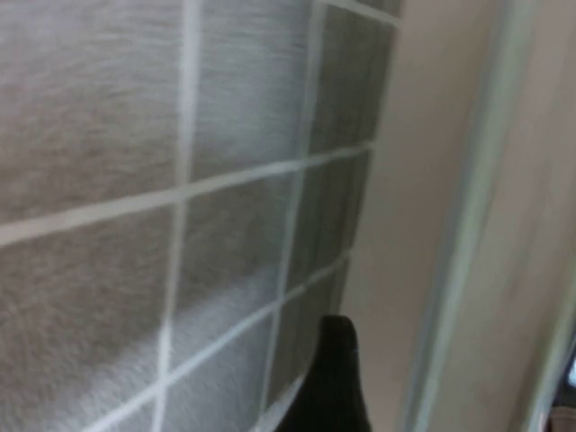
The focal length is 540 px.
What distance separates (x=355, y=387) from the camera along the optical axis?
0.083 m

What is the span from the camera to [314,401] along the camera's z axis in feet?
0.261

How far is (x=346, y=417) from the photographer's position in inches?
2.96
